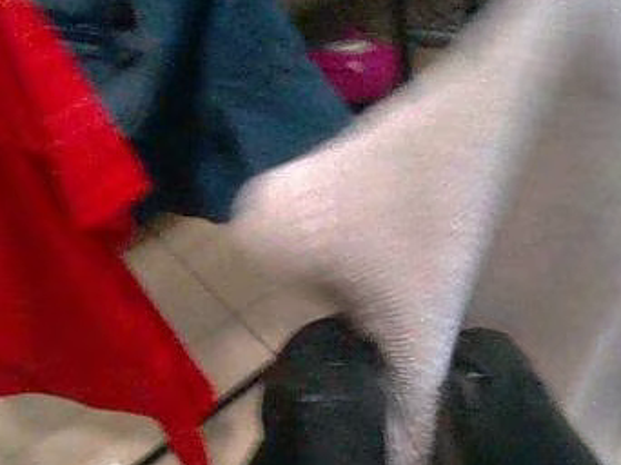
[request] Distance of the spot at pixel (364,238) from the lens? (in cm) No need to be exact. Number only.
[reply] 8
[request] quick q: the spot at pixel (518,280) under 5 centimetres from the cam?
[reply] No
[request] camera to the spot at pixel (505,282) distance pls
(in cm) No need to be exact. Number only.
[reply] 9
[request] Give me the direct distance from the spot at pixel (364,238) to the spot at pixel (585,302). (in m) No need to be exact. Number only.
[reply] 0.03
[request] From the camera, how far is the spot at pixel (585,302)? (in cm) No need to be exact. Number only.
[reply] 9
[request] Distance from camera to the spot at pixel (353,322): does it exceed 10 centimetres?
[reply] No
